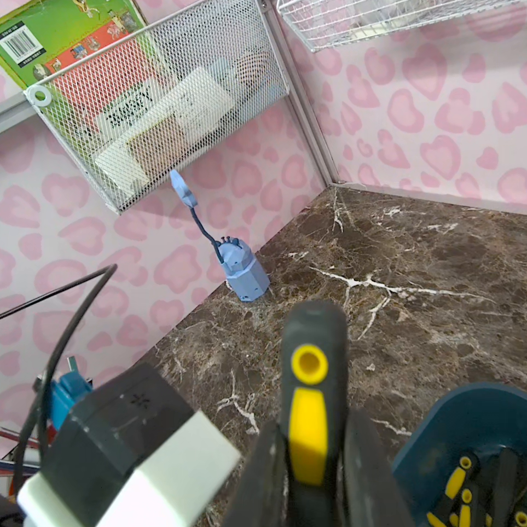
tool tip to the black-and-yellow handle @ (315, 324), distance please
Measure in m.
0.032 m
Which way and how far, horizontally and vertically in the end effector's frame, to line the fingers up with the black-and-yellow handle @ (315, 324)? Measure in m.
left 0.002 m and up 0.032 m
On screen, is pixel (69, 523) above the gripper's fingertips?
no
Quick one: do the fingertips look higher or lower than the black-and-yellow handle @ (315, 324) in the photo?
lower
